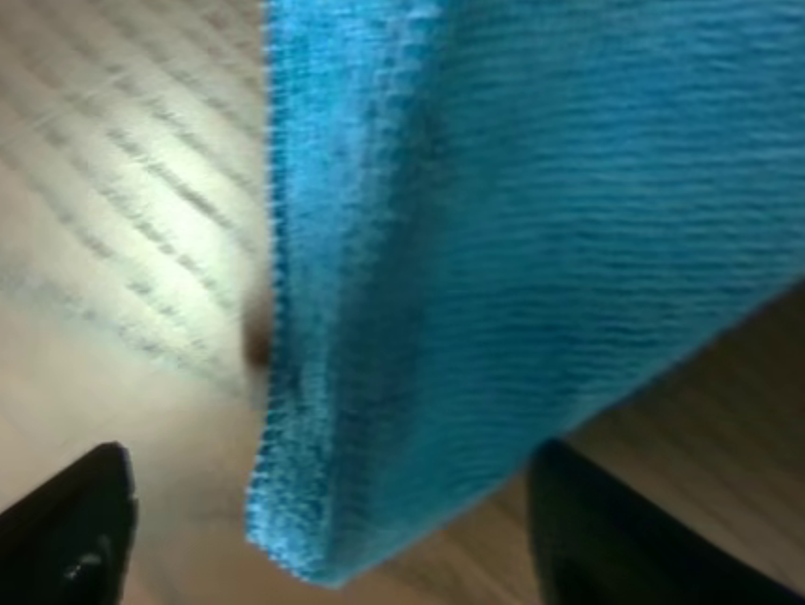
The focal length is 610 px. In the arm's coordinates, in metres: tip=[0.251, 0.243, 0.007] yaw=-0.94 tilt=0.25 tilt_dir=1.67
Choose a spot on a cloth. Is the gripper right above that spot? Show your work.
Cloth: at (600, 118)
Where the gripper would land: (329, 465)
Offset right in the image ≈ 0.035 m
Offset up in the image ≈ 0.056 m
Image right, in the arm's axes = (cos(yaw), sin(yaw)) = (cos(-0.94), sin(-0.94)) = (0.590, -0.808)
Image up, in the arm's axes = (-sin(yaw), cos(yaw)) = (0.808, 0.590)
Move = offset right × image right + offset up × image up = 0.035 × (0.590, -0.808) + 0.056 × (0.808, 0.590) = (0.066, 0.005) m
New position = tip + move = (0.251, 0.243) + (0.066, 0.005) = (0.317, 0.248) m
Length of the move = √(0.066² + 0.005²) = 0.066 m
Lined up (within 0.02 m)? 0.066 ≥ 0.02, so no
